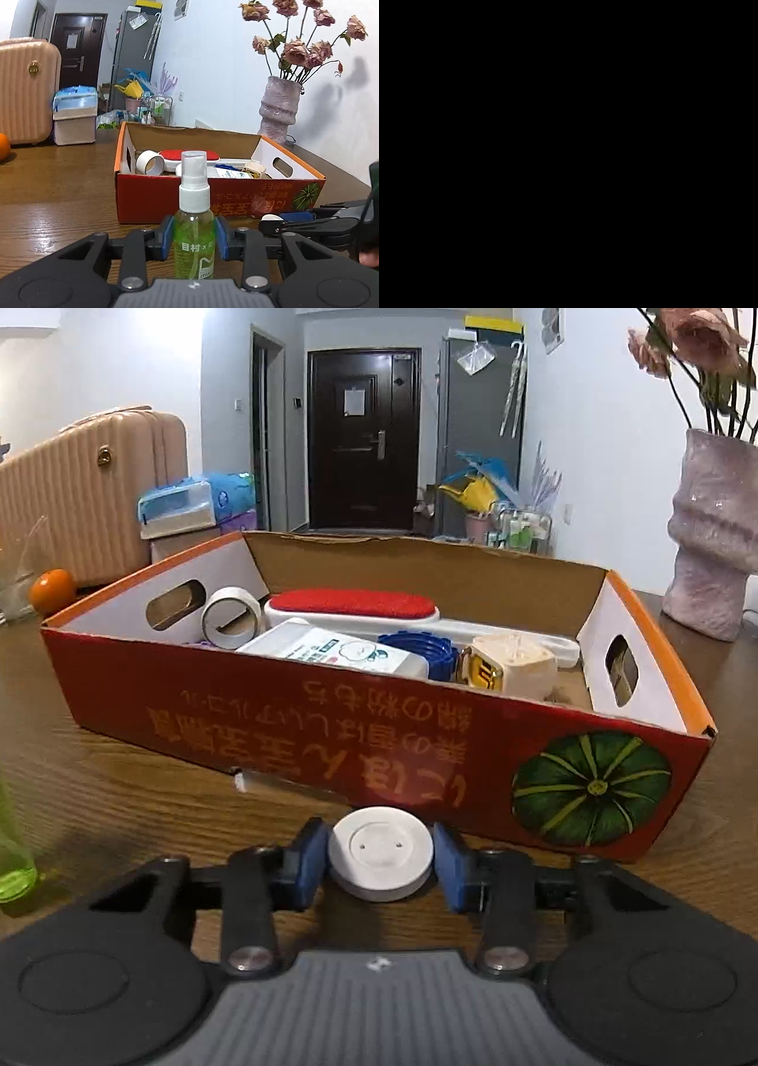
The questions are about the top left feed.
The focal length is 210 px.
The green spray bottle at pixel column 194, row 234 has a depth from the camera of 12.4 centimeters.
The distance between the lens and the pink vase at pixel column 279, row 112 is 64.6 centimeters.
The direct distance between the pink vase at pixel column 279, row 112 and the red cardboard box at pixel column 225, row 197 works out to 50.1 centimeters.
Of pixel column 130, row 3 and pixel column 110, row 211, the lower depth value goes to pixel column 110, row 211.
